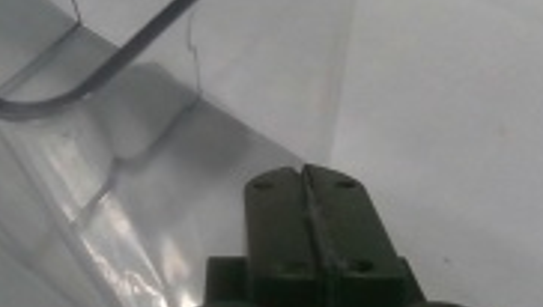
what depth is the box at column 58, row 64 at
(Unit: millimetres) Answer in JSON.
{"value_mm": 174}

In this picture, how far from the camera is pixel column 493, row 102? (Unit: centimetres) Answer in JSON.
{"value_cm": 16.7}

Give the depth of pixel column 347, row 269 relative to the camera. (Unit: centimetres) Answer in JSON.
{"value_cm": 7.8}

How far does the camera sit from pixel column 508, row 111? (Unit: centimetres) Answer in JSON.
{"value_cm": 16.5}

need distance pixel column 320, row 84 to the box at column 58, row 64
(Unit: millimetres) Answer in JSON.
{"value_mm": 71}

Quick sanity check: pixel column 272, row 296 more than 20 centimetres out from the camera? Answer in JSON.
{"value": false}

